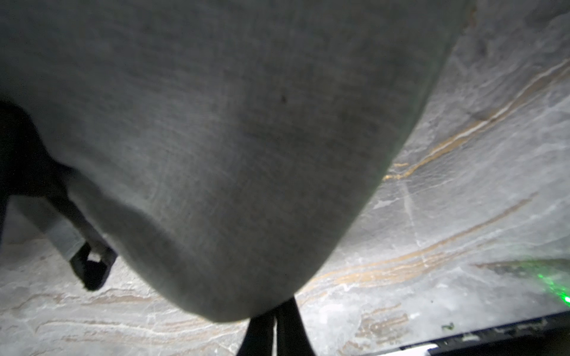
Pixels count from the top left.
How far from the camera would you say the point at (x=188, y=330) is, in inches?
5.7 in
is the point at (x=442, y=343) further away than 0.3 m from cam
no
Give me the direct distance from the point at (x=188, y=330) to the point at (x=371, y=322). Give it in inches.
5.0 in
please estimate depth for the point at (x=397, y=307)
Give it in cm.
12.2 cm
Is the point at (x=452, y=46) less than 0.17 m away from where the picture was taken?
yes
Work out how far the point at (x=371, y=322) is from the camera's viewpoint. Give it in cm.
12.7 cm
